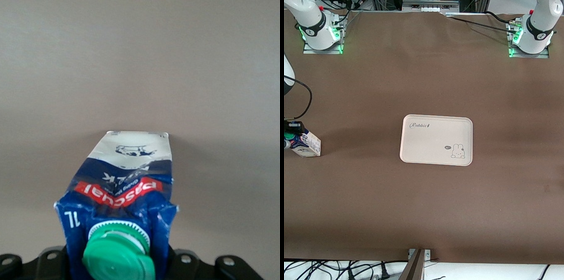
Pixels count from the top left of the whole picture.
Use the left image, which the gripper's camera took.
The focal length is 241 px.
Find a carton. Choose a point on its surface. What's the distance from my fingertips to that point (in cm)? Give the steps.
Where the fingertips would meet: at (121, 237), depth ≈ 16.4 cm
Carton: at (120, 185), depth ≈ 15.2 cm
Ahead = object depth - fingertip depth = 15.2 - 16.4 = -1.2 cm
Right of the fingertips ≈ 0.0 cm
Down from the fingertips ≈ -3.7 cm
Distance = √(ahead² + right² + down²) = √((-1.2)² + 0.0² + (-3.7)²) = 3.9 cm
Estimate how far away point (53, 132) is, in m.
0.314
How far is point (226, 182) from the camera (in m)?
0.323
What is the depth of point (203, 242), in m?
0.343
